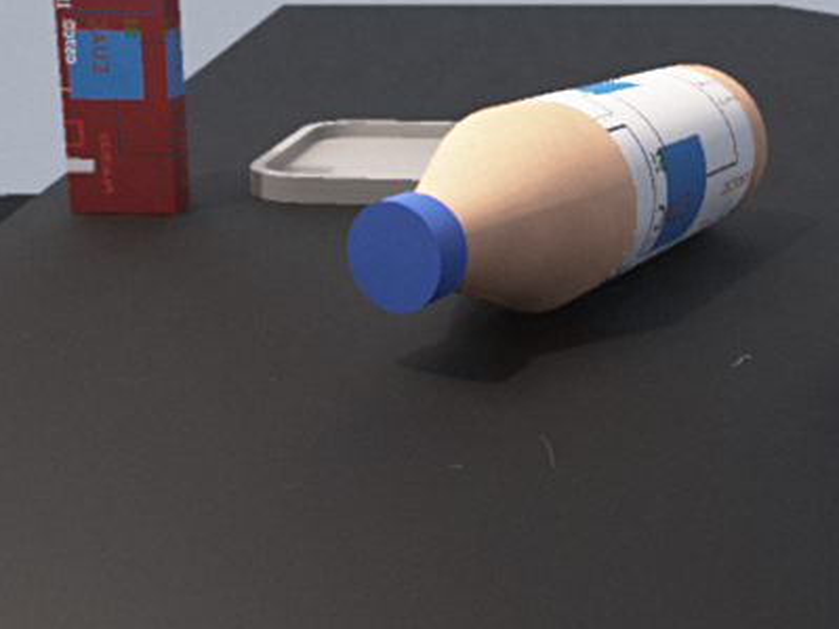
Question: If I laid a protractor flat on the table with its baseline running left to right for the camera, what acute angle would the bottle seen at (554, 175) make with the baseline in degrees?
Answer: 56

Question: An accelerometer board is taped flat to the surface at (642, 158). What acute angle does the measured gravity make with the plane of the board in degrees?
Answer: 27

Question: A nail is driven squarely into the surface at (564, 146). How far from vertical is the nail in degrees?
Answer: 45

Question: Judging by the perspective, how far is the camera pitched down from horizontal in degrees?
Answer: 18

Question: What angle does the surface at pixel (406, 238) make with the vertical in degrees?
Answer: 0

